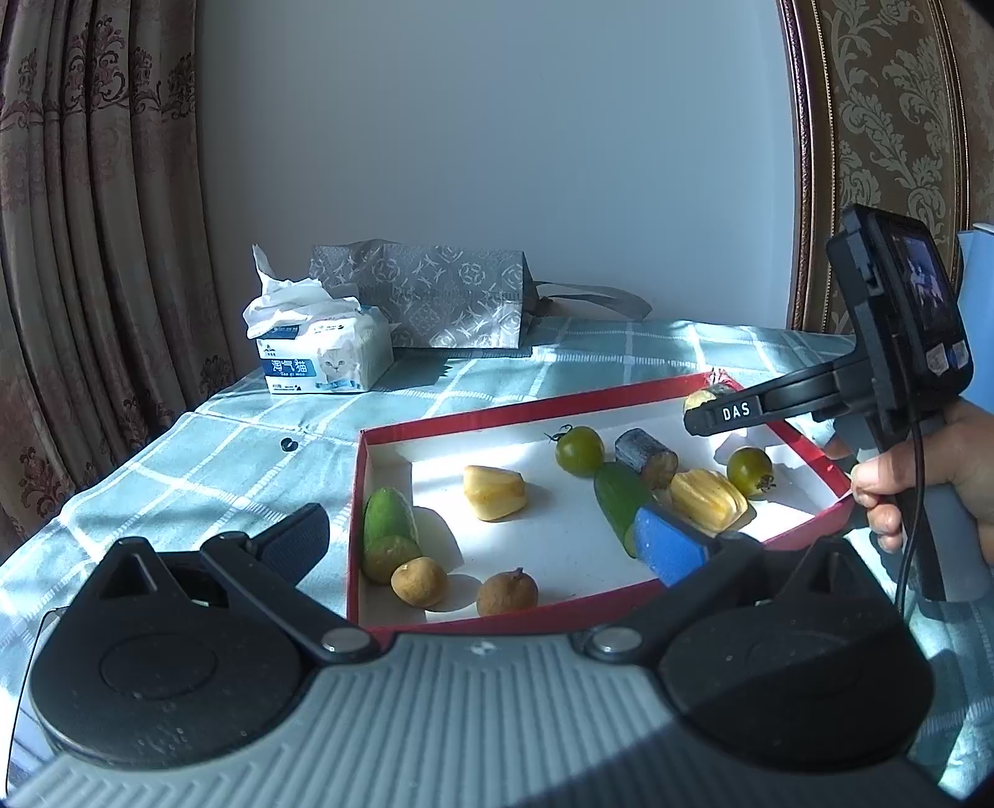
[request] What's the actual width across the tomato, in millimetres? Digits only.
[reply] 35
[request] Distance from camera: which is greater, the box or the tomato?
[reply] box
